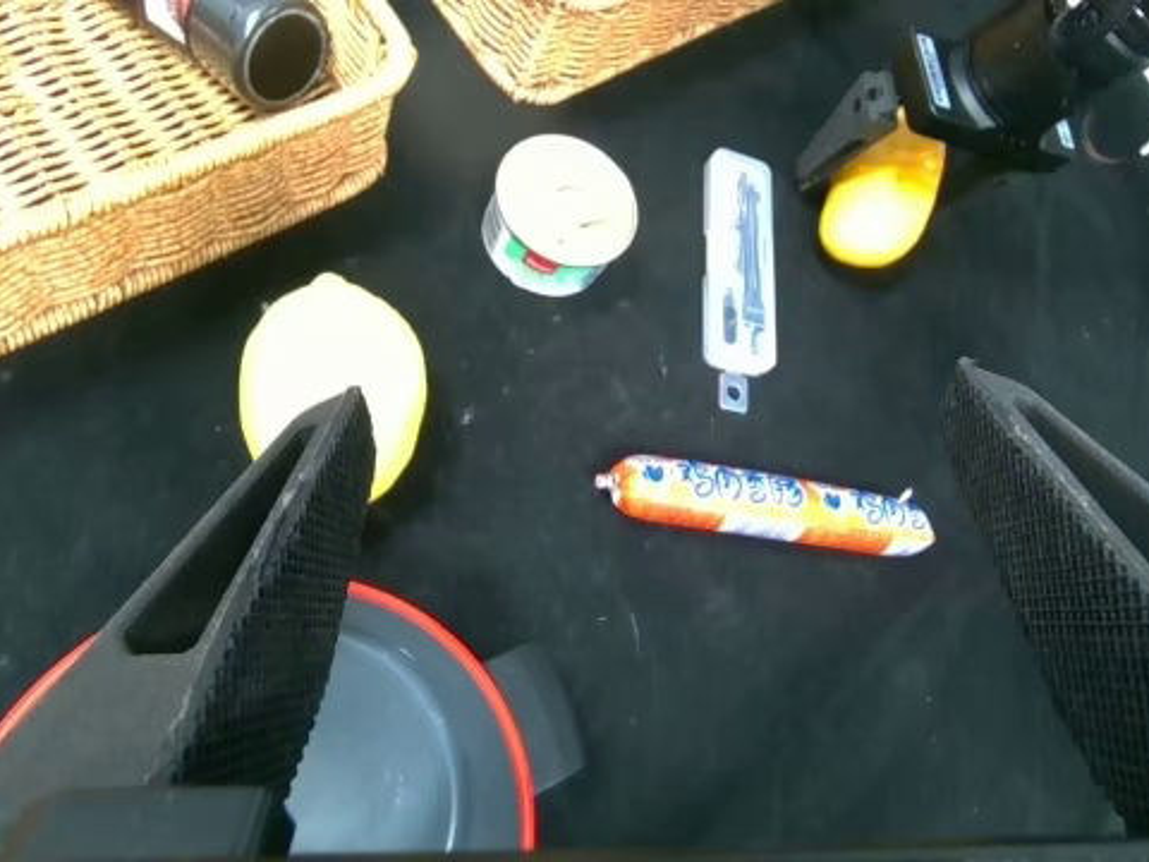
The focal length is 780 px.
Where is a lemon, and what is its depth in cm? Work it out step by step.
Pixel: (331, 338)
Edges: (245, 347), (422, 413)
Apparent size = sqrt((422 - 245)^2 + (413 - 347)^2) = 189 px
True size: about 6.3 cm
Depth = focal length * true size / apparent size = 780 * 6.3 / 189 = 26.0 cm
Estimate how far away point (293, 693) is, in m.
0.088
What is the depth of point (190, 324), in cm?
29.8
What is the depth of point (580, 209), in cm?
34.1
